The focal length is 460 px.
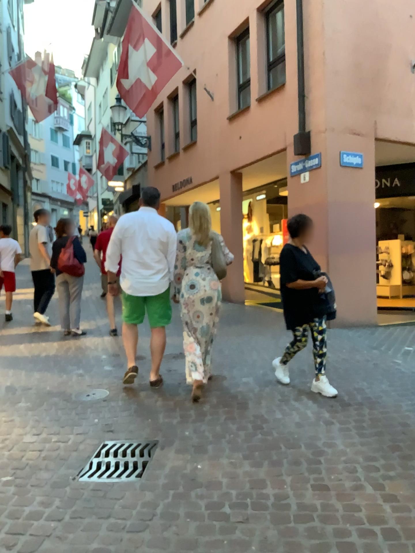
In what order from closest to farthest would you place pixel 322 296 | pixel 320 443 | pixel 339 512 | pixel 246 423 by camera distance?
pixel 339 512 → pixel 320 443 → pixel 246 423 → pixel 322 296

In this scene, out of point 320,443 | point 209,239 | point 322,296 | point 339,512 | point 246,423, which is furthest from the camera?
point 209,239

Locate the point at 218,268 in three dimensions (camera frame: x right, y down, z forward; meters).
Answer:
(0.10, -0.02, 4.09)

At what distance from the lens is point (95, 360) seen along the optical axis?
486 cm

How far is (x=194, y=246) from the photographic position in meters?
4.07

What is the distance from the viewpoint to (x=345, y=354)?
4789mm

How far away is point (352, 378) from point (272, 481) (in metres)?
1.88

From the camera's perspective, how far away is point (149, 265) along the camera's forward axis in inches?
157

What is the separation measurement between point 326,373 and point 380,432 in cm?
121

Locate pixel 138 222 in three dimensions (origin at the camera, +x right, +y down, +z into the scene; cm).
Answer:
(-59, -41, 401)

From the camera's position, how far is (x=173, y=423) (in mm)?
3275

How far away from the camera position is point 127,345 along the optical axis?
163 inches

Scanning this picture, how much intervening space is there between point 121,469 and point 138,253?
1.88 metres

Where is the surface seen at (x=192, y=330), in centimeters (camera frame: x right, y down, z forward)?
(-12, 52, 401)

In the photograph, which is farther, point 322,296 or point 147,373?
point 147,373

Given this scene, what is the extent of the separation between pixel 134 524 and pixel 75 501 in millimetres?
382

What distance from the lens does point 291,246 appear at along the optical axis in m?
3.83

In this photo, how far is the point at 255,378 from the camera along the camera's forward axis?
420 cm

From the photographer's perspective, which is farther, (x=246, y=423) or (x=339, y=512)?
(x=246, y=423)

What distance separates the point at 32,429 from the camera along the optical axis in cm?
318

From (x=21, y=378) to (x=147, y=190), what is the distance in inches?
81.4

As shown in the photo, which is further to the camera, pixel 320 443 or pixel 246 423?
pixel 246 423

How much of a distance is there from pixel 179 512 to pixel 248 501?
34 cm
